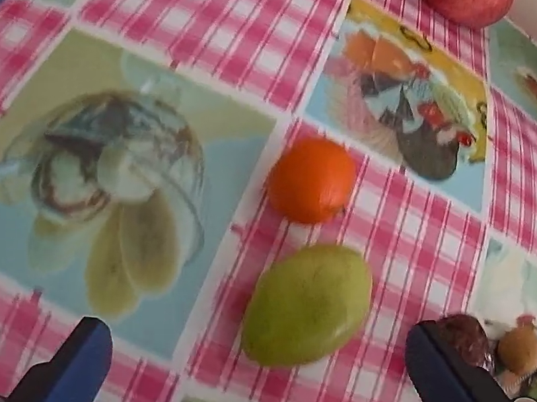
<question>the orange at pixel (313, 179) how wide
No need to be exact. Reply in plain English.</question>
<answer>It measures about 3 cm.</answer>
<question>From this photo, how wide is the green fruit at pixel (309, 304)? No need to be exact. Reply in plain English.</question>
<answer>That'd be about 4 cm.</answer>
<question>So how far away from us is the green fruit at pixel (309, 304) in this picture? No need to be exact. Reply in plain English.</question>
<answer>About 13 cm.</answer>
